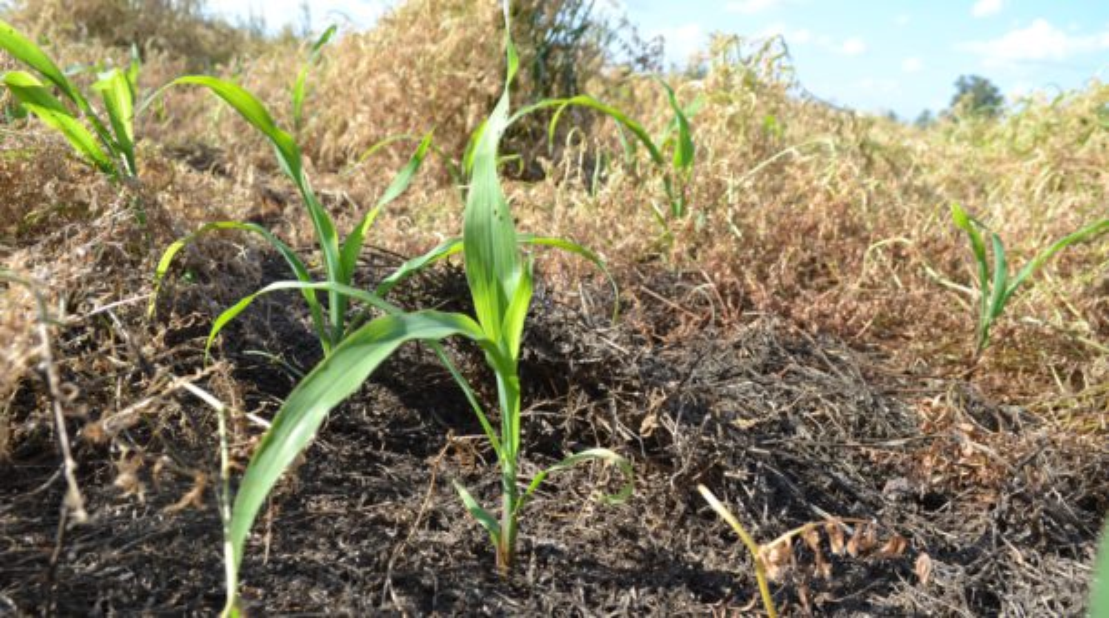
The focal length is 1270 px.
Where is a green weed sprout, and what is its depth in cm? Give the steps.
Location: (317, 215)
Endpoints: (233, 84), (342, 338)
Apparent size = √((342 - 233)² + (338 - 84)²) = 276 px
True size ≈ 22.5 cm
Depth = focal length · true size / apparent size = 1270 · 22.5 / 276 = 103.5 cm
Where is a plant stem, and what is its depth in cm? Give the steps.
Location: (508, 520)
Endpoints: (506, 577), (513, 460)
Apparent size = √((513 - 506)² + (577 - 460)²) = 117 px
True size ≈ 8.7 cm
Depth = focal length · true size / apparent size = 1270 · 8.7 / 117 = 94.4 cm
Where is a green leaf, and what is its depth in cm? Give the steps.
Location: (491, 220)
Endpoints: (488, 333), (506, 35)
Apparent size = √((506 - 488)² + (333 - 35)²) = 299 px
True size ≈ 21.5 cm
Depth = focal length · true size / apparent size = 1270 · 21.5 / 299 = 91.3 cm
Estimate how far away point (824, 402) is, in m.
1.199
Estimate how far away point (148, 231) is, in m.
1.128
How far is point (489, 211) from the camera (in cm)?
91.2
